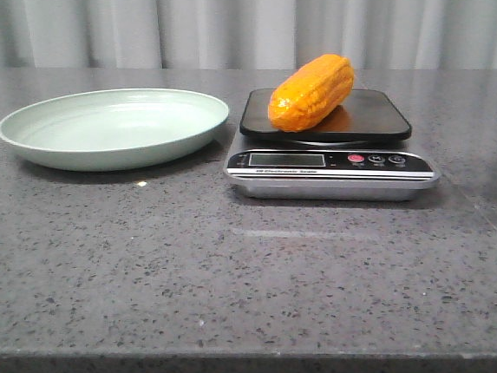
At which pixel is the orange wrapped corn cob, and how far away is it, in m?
(310, 91), 0.310 m
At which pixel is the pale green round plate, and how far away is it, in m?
(64, 132), 0.425 m
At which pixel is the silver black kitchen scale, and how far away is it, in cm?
(326, 138), 32.3 cm
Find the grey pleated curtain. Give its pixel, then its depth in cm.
(42, 22), 73.4 cm
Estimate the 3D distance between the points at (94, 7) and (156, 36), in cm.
14.2
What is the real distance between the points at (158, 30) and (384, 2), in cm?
41.8
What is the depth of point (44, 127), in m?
0.42
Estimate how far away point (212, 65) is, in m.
0.76
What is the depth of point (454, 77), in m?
0.84
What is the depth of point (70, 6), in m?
0.74
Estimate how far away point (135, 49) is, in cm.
75.3
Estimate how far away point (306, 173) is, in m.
0.29
